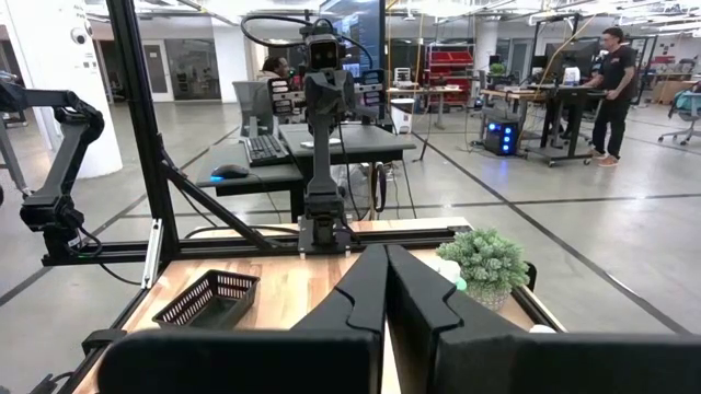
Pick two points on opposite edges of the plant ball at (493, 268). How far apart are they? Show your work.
True size ≈ 12.4 cm
Endpoints: (464, 232), (511, 290)
Size in the image = √((511 - 464)² + (290 - 232)²) = 75 px
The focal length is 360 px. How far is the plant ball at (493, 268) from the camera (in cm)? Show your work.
Depth = focal length × true size / size in the image = 360 × 12.4 / 75 = 59.5 cm
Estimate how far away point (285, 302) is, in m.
0.682
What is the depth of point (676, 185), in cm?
380.0
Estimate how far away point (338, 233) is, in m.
0.882
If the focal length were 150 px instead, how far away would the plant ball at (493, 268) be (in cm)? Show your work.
Depth = focal length × true size / size in the image = 150 × 12.4 / 75 = 24.8 cm
